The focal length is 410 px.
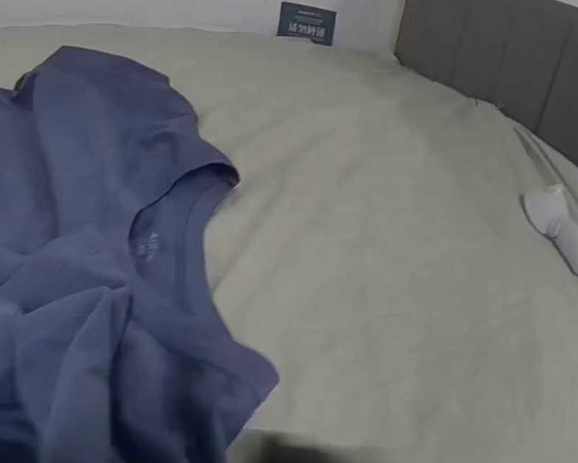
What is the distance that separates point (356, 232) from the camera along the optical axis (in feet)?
1.09

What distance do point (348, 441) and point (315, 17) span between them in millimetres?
1271

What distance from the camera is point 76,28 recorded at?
2.773 feet

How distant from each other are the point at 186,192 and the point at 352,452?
0.663ft

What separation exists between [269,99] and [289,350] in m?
0.39

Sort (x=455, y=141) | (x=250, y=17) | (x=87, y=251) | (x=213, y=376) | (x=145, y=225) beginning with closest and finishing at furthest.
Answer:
(x=213, y=376) < (x=87, y=251) < (x=145, y=225) < (x=455, y=141) < (x=250, y=17)

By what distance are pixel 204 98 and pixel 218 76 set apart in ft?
0.38

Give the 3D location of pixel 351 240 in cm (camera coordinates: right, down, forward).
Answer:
(4.8, 0.7, 32.1)

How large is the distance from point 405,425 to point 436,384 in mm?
40

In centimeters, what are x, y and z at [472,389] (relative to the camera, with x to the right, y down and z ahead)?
(12.1, 9.1, 23.8)

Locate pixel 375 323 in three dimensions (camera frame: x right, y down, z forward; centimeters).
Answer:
(5.6, 5.5, 25.7)

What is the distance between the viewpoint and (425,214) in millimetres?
396

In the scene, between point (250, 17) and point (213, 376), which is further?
point (250, 17)

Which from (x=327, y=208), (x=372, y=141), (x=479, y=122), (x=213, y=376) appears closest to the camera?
(x=213, y=376)

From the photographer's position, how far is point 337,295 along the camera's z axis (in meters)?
0.27

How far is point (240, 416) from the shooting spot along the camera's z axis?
19.4cm

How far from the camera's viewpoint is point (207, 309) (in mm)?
220

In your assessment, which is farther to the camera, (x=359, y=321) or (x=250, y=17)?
(x=250, y=17)

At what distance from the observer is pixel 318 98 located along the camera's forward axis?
1.904 feet

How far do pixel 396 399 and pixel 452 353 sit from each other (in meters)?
0.06

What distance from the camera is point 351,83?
2.386ft

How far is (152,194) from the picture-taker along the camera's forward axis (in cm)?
27.2
